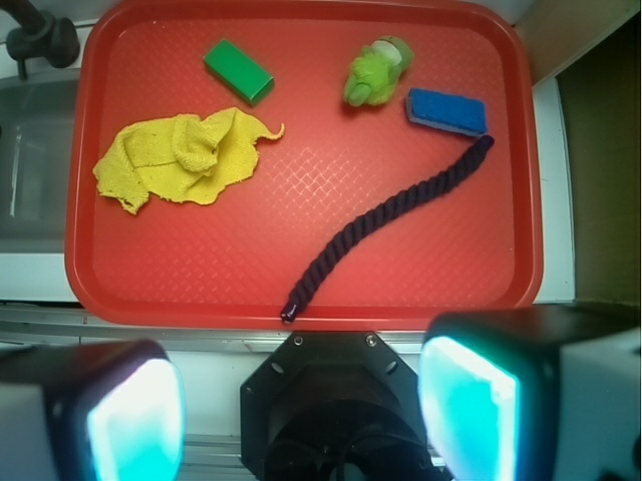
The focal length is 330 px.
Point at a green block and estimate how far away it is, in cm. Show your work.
Pixel: (240, 71)
Edge pixels: (212, 49), (266, 95)
Size in the image = √((266 − 212)² + (95 − 49)²) = 71 px
Actual size ≈ 6.3 cm
Depth = focal length × actual size / size in the image = 330 × 6.3 / 71 = 29.3 cm
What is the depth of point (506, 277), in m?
0.277
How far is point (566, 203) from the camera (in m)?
0.294
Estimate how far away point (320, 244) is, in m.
0.275
